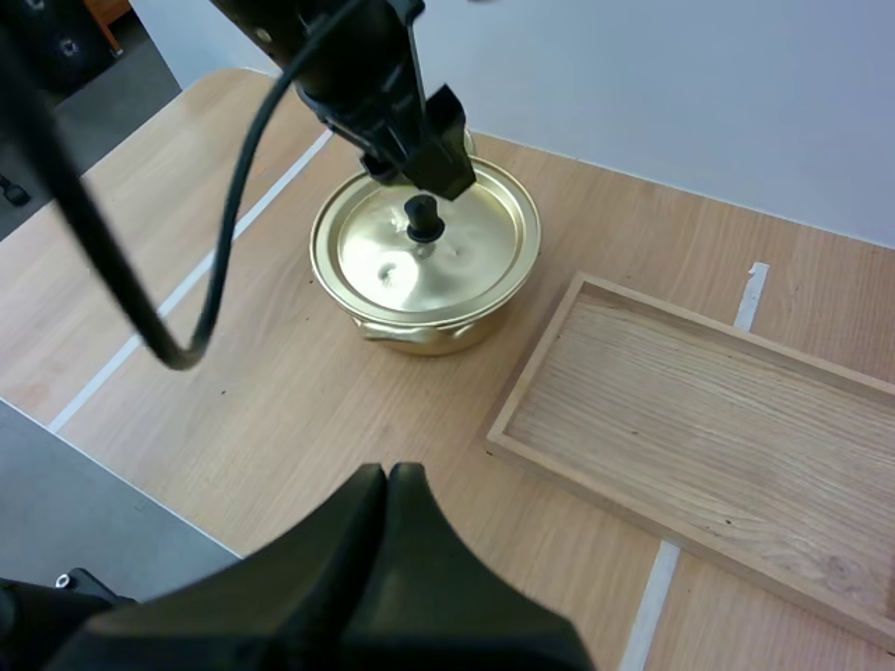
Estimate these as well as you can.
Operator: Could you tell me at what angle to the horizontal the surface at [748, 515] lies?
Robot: roughly 1°
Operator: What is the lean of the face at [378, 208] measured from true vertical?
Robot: roughly 81°
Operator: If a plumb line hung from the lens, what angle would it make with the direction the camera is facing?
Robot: roughly 33°
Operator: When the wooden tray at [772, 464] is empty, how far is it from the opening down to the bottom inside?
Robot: roughly 0.6 inches
